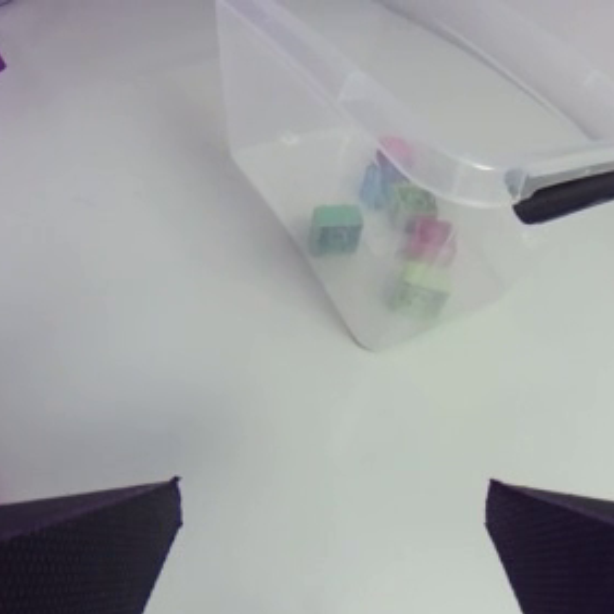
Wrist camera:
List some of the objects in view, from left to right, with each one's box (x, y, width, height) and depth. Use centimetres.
- green block: [309, 205, 55, 52], 27.6 cm
- blue block: [359, 163, 29, 46], 22.0 cm
- pink block: [379, 137, 35, 31], 16.5 cm
- green block: [388, 183, 50, 48], 19.7 cm
- green block: [390, 261, 61, 57], 26.0 cm
- pink block: [405, 216, 50, 50], 20.6 cm

